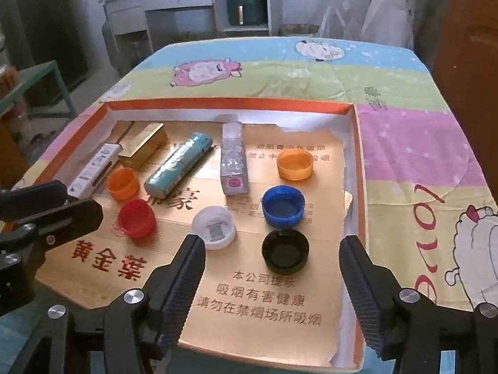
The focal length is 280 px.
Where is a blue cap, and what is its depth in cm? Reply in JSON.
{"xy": [283, 203], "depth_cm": 20.4}
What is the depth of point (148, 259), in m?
0.184
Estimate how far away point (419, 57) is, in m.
1.307
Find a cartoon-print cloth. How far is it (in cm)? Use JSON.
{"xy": [435, 224], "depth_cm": 19.6}
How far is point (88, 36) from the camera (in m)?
2.142
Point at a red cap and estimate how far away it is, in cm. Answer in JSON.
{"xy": [136, 218], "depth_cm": 19.7}
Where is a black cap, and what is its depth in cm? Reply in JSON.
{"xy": [285, 249], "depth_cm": 17.8}
